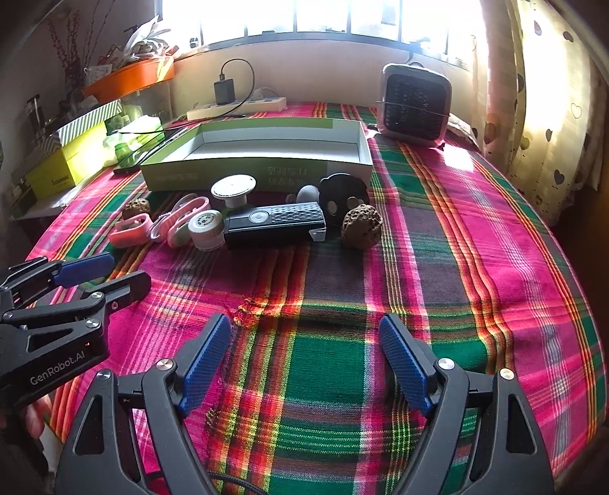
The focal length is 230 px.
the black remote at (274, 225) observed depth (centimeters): 14.6
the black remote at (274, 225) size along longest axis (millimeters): 65
